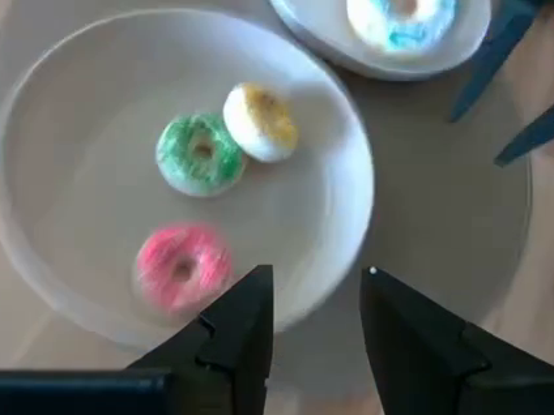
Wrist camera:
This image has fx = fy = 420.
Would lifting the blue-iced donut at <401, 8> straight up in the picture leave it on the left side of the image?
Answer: no
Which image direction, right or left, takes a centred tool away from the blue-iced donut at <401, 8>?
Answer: left
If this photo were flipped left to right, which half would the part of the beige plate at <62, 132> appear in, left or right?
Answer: right
